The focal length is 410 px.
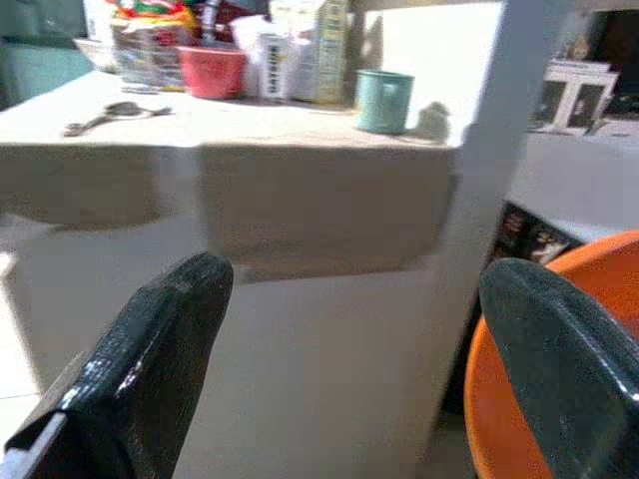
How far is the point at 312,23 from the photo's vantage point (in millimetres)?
694

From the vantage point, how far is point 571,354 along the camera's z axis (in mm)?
68

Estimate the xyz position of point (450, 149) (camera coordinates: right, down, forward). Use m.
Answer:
(0.162, -0.118, 0.517)

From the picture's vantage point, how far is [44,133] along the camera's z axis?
407mm

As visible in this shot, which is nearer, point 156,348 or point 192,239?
point 156,348

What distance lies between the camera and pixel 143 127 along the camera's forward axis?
0.472 m

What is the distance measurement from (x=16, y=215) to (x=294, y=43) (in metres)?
0.500

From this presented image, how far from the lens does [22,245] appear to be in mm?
416

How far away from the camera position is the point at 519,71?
0.487 m

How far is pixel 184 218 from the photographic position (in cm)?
45.9

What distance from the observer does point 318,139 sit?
499 millimetres

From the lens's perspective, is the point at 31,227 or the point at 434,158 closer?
the point at 31,227

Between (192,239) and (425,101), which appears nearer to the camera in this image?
(192,239)

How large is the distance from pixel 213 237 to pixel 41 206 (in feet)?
0.568

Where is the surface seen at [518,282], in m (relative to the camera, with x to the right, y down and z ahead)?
(0.041, 0.009, 0.085)

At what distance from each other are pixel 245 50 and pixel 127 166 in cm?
37.1

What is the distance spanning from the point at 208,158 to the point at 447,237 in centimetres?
35.4
